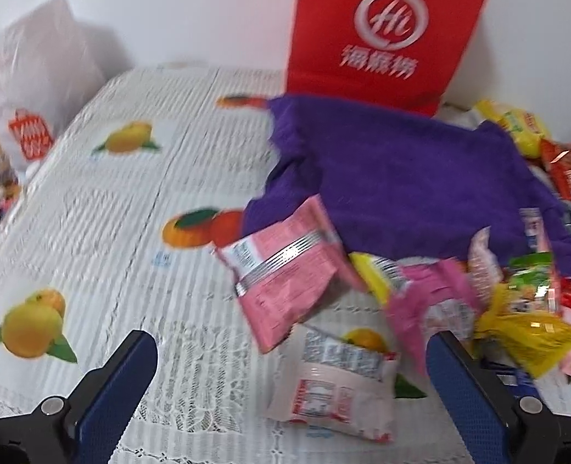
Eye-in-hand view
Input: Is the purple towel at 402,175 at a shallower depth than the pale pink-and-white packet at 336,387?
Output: No
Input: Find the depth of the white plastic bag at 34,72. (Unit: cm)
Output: 34.4 cm
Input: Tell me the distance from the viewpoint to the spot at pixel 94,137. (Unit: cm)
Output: 35.4 cm
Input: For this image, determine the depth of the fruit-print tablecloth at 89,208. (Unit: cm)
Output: 28.1 cm
